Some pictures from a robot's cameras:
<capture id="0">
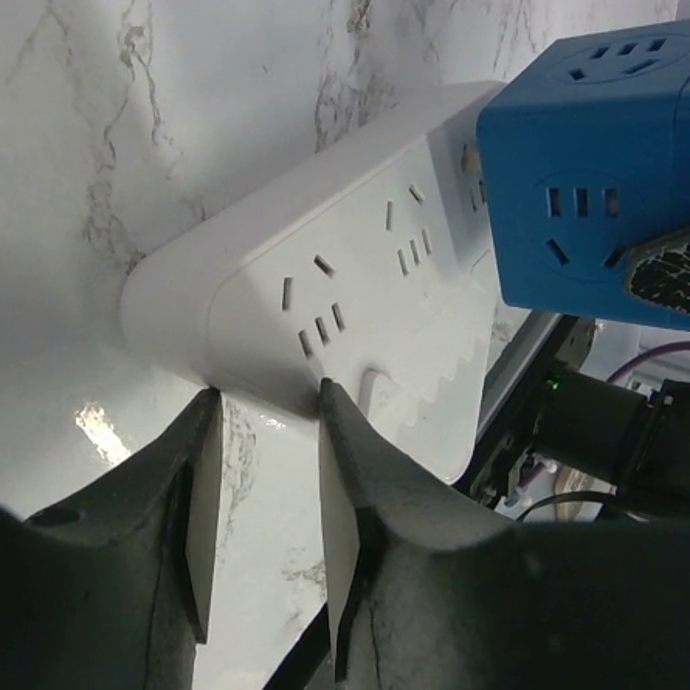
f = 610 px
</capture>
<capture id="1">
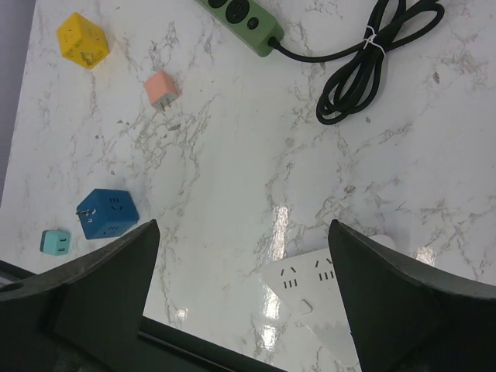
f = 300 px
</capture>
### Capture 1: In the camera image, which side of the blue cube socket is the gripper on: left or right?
Right

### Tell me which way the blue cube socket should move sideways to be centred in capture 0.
Left

